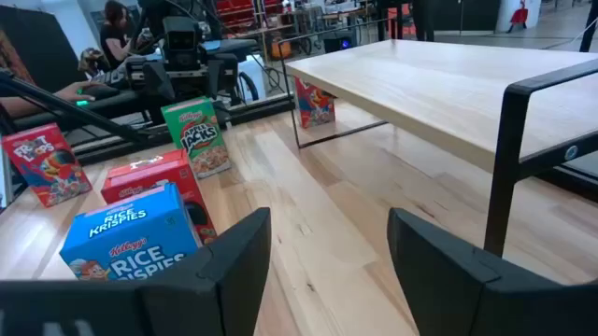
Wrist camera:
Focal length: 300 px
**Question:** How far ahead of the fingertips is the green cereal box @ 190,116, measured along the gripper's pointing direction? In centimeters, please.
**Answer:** 36.6

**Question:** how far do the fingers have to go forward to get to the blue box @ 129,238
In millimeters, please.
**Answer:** 78

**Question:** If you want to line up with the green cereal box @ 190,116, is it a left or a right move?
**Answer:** left

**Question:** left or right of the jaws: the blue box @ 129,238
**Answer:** left

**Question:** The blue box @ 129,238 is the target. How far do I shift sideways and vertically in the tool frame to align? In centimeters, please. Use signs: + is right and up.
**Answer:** [-12.9, -5.9]

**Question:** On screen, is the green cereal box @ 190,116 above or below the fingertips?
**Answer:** above

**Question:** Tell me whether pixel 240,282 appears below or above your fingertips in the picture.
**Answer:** below

